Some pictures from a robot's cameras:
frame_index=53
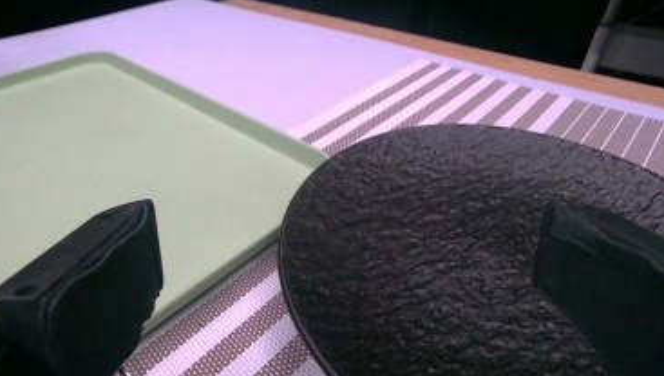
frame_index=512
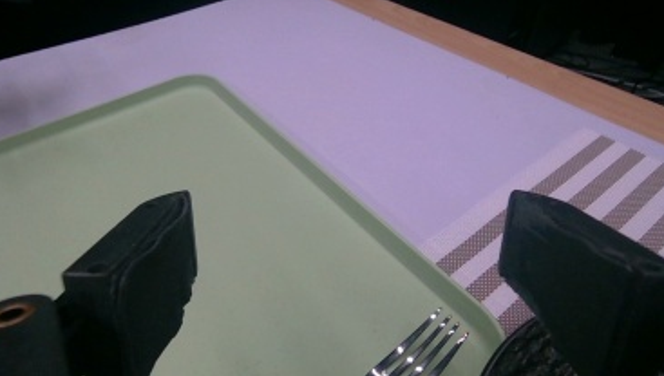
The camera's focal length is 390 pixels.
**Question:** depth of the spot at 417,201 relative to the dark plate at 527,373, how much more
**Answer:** 4.2 inches

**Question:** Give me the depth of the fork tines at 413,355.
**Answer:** 8.0 inches

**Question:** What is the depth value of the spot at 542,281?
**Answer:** 3.3 inches

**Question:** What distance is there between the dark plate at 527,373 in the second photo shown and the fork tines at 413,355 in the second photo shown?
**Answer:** 2.0 inches

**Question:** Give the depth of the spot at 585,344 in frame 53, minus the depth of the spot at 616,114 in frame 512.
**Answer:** -8.6 inches

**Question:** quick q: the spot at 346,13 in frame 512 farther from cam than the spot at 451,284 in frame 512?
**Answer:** Yes

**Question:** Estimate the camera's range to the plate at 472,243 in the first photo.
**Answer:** 8.1 inches

